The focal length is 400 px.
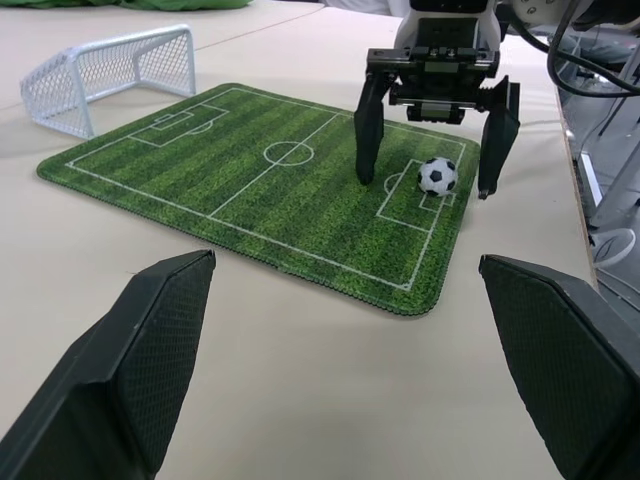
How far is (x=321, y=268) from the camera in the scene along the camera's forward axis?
0.178 meters

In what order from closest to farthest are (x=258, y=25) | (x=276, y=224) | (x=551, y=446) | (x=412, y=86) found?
(x=551, y=446)
(x=276, y=224)
(x=412, y=86)
(x=258, y=25)

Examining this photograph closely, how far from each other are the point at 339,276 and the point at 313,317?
0.080ft

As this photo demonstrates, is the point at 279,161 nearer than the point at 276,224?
No

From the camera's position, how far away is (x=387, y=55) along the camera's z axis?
0.232m

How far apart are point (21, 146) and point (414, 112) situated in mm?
254

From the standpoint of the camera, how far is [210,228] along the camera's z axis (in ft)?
0.643

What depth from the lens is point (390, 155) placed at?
0.273 m

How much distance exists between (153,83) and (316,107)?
0.149m

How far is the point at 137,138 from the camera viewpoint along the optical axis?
0.266 m

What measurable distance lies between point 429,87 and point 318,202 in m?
0.099

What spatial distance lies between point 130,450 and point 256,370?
76 mm

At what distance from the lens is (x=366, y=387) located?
5.30 inches

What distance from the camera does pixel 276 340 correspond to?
149 mm

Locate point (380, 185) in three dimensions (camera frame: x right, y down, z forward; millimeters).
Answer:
(37, -34, 240)

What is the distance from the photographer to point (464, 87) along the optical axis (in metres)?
0.233

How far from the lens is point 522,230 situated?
21.8cm

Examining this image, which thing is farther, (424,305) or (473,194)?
(473,194)

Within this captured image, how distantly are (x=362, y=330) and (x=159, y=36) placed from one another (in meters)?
0.259

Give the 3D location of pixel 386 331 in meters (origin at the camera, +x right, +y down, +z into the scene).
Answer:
(0.026, 0.035, 0.155)

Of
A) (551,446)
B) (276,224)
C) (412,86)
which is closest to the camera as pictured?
(551,446)

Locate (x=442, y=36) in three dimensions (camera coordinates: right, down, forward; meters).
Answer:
(0.070, -0.117, 0.224)

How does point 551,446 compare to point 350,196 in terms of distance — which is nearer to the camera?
point 551,446
